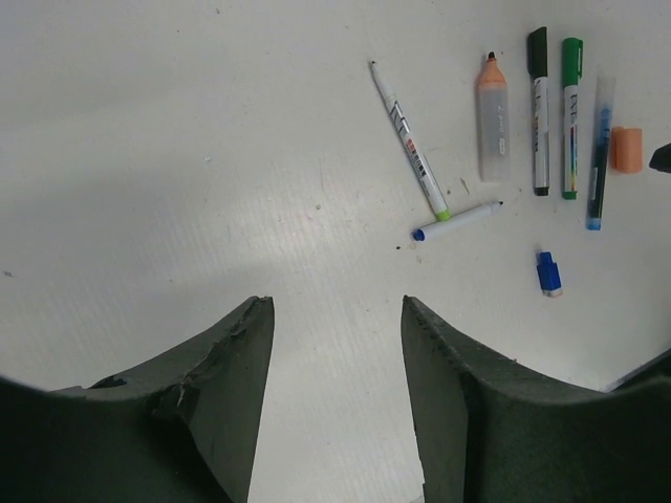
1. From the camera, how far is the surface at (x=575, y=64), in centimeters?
35.4 centimeters
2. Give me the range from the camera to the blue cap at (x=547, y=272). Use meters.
0.357 meters
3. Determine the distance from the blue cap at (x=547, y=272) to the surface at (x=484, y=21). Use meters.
0.218 meters
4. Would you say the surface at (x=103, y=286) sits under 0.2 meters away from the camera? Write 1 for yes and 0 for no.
0
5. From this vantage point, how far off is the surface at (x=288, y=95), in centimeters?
28.6 centimeters
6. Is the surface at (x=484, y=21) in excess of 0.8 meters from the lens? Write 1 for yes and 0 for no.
0
